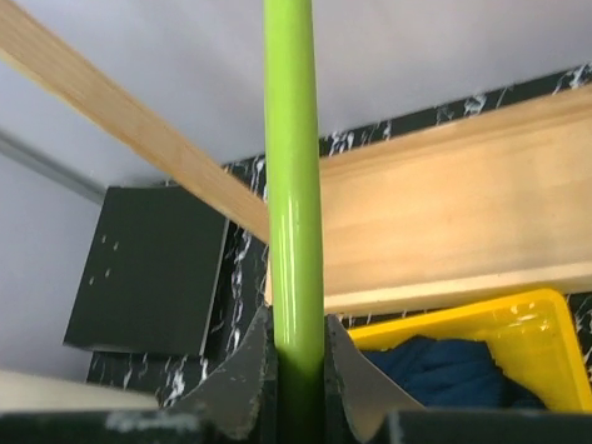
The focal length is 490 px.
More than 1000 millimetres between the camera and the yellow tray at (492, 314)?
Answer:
no
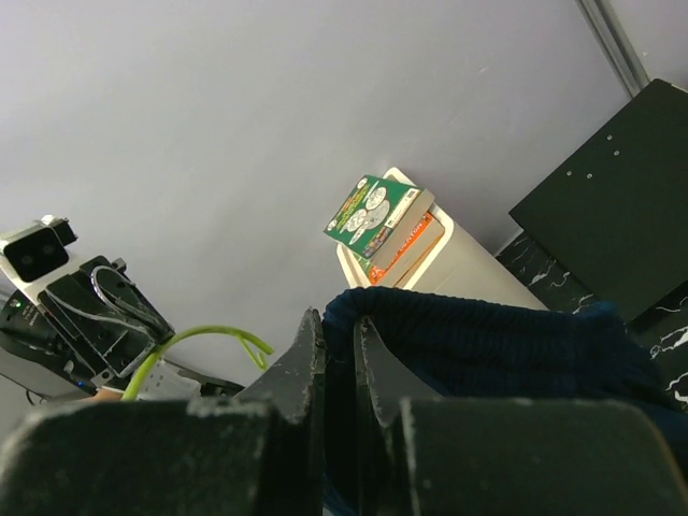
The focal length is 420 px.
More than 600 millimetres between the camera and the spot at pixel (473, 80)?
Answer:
yes
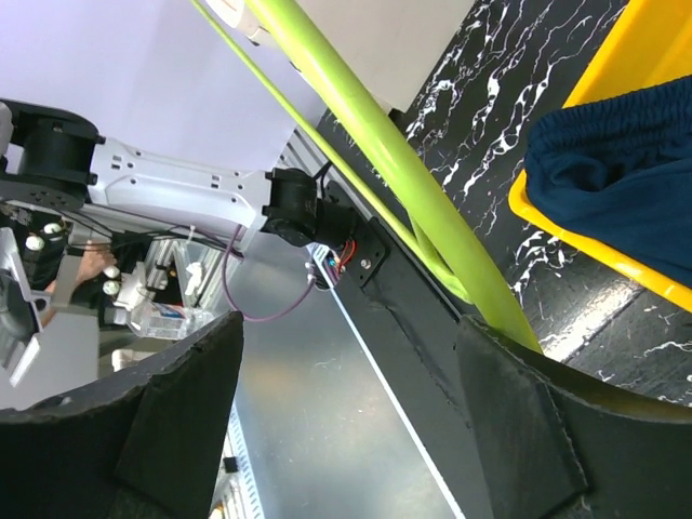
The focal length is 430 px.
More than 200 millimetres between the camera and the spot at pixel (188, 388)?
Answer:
no
